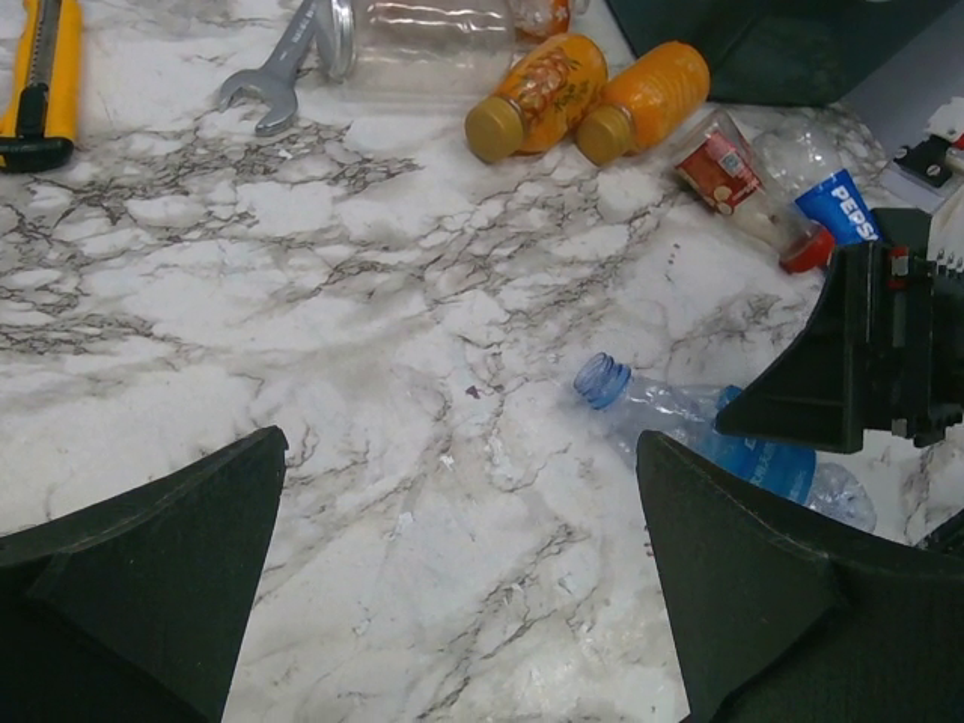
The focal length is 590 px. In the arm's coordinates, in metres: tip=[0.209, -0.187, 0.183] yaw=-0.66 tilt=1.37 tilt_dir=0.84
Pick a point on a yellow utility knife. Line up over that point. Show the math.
Yellow utility knife: at (38, 127)
Where the gripper would land: (360, 558)
Offset right in the picture ≈ -0.194 m
Offset up in the picture ≈ 0.208 m
Picture right, in the arm's axes = (cos(yaw), sin(yaw)) = (cos(-0.66), sin(-0.66)) = (0.790, -0.613)
Picture up, in the arm's axes = (-sin(yaw), cos(yaw)) = (0.613, 0.790)
Move = offset right × picture right + offset up × picture up = -0.194 × (0.790, -0.613) + 0.208 × (0.613, 0.790) = (-0.026, 0.283) m
Target = tip + move = (0.209, -0.187) + (-0.026, 0.283) = (0.183, 0.096) m
Length of the move = √((-0.026)² + 0.283²) = 0.284 m
Lined up before moving (within 0.02 m)? 0.284 ≥ 0.02, so no
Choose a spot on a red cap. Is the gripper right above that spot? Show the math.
Red cap: at (815, 255)
Where the gripper would land: (360, 558)
Offset right in the picture ≈ 0.340 m
Offset up in the picture ≈ 0.251 m
Picture right, in the arm's axes = (cos(yaw), sin(yaw)) = (cos(-0.66), sin(-0.66)) = (0.790, -0.613)
Picture up, in the arm's axes = (-sin(yaw), cos(yaw)) = (0.613, 0.790)
Move = offset right × picture right + offset up × picture up = 0.340 × (0.790, -0.613) + 0.251 × (0.613, 0.790) = (0.422, -0.010) m
Target = tip + move = (0.209, -0.187) + (0.422, -0.010) = (0.631, -0.197) m
Length of the move = √(0.422² + (-0.010)²) = 0.422 m
Lined up (within 0.02 m)? 0.422 ≥ 0.02, so no
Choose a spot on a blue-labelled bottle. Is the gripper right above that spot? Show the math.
Blue-labelled bottle: at (637, 405)
Where the gripper would land: (360, 558)
Offset right in the picture ≈ 0.171 m
Offset up in the picture ≈ 0.106 m
Picture right, in the arm's axes = (cos(yaw), sin(yaw)) = (cos(-0.66), sin(-0.66)) = (0.790, -0.613)
Picture up, in the arm's axes = (-sin(yaw), cos(yaw)) = (0.613, 0.790)
Move = offset right × picture right + offset up × picture up = 0.171 × (0.790, -0.613) + 0.106 × (0.613, 0.790) = (0.200, -0.021) m
Target = tip + move = (0.209, -0.187) + (0.200, -0.021) = (0.409, -0.208) m
Length of the move = √(0.200² + (-0.021)²) = 0.201 m
Lined up (within 0.02 m)? 0.201 ≥ 0.02, so no
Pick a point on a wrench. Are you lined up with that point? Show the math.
Wrench: at (268, 82)
Where the gripper would land: (360, 558)
Offset right in the picture ≈ -0.093 m
Offset up in the picture ≈ 0.300 m
Picture right, in the arm's axes = (cos(yaw), sin(yaw)) = (cos(-0.66), sin(-0.66)) = (0.790, -0.613)
Picture up, in the arm's axes = (-sin(yaw), cos(yaw)) = (0.613, 0.790)
Move = offset right × picture right + offset up × picture up = -0.093 × (0.790, -0.613) + 0.300 × (0.613, 0.790) = (0.110, 0.294) m
Target = tip + move = (0.209, -0.187) + (0.110, 0.294) = (0.319, 0.107) m
Length of the move = √(0.110² + 0.294²) = 0.314 m
Lined up (within 0.02 m)? 0.314 ≥ 0.02, so no
